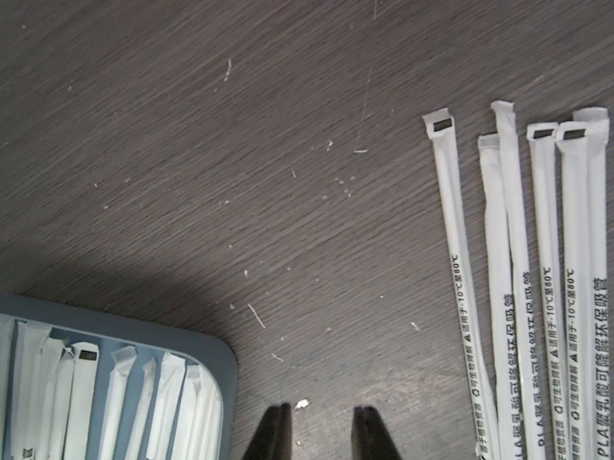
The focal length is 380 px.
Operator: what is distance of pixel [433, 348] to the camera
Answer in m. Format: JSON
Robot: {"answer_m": 0.216}
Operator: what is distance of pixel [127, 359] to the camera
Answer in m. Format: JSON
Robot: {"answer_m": 0.243}
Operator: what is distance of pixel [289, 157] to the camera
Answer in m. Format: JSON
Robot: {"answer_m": 0.220}
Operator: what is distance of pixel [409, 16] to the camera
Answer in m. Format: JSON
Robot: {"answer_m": 0.196}
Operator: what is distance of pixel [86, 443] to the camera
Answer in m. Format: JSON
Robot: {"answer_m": 0.259}
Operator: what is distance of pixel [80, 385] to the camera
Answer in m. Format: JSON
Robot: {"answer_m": 0.252}
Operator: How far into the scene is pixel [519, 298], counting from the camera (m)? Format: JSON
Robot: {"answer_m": 0.197}
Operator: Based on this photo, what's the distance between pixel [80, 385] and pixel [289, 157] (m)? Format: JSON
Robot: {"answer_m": 0.185}
